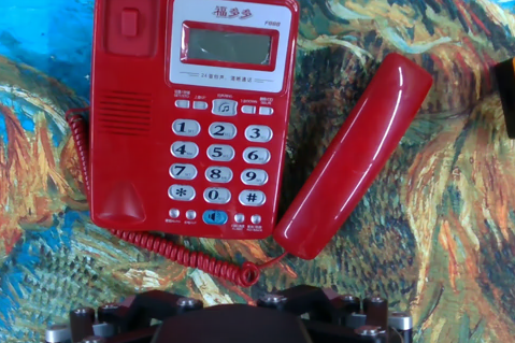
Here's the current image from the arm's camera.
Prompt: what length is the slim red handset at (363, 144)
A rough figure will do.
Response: Approx. 19 cm.

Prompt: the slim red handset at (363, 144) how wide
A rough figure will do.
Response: Approx. 5 cm.

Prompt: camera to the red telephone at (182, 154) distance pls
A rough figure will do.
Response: Approx. 40 cm.

